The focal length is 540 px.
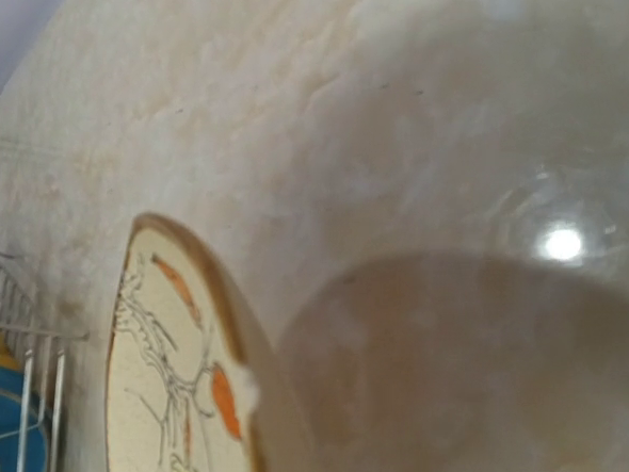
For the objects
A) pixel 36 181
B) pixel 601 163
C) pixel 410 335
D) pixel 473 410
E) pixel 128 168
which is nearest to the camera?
pixel 601 163

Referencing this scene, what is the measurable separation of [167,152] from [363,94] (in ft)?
0.506

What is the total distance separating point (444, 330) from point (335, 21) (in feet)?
0.474

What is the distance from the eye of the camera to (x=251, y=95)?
0.905 ft

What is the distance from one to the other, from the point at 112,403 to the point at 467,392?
14.1 centimetres

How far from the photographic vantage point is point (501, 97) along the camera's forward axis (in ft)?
0.590

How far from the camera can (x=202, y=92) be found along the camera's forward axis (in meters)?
0.309

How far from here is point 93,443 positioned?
1.260 ft

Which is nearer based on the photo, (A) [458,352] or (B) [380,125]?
(A) [458,352]

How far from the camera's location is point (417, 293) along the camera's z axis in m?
0.198

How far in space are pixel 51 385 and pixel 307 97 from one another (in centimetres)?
36.3

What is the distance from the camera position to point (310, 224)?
0.239 meters

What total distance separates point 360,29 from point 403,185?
75mm

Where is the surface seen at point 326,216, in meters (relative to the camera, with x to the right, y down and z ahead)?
(0.005, -0.008, 0.232)

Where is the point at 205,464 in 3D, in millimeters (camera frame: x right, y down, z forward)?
(-32, 66, 150)

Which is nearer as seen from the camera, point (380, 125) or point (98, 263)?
point (380, 125)

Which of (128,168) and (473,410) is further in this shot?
(128,168)

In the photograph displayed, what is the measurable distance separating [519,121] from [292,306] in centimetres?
12.5

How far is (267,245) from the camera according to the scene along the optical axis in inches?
10.16

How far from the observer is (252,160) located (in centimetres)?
27.1

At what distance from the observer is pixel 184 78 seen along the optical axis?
0.324 metres

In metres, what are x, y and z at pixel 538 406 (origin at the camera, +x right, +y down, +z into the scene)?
(0.071, 0.054, 0.162)

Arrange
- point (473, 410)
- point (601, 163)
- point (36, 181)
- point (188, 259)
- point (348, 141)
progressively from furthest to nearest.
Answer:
point (36, 181)
point (348, 141)
point (473, 410)
point (601, 163)
point (188, 259)
